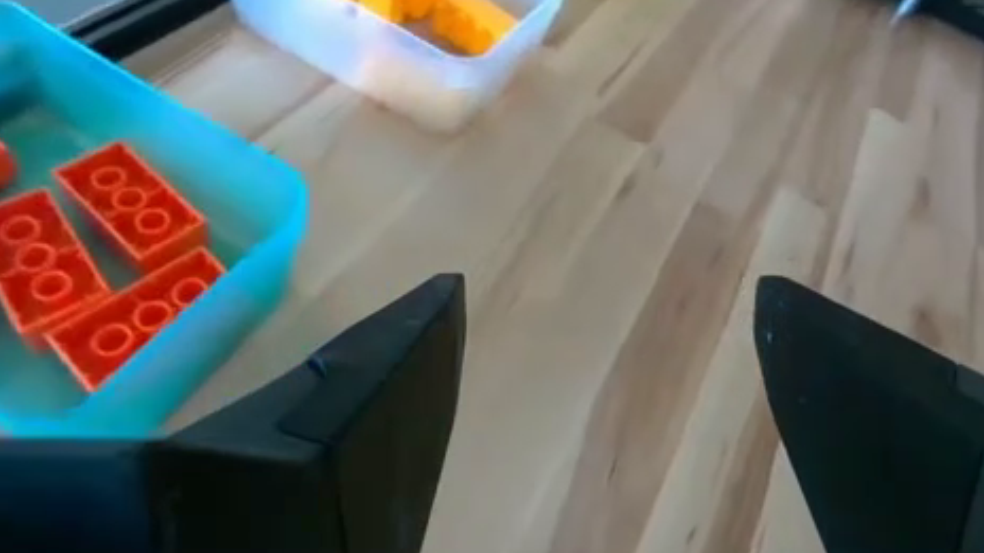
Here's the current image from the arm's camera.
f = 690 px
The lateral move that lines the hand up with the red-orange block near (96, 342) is 183 millimeters left.
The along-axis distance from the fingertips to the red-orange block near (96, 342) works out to 122 millimeters.
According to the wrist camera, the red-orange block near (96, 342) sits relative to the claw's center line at 84 millimeters down.
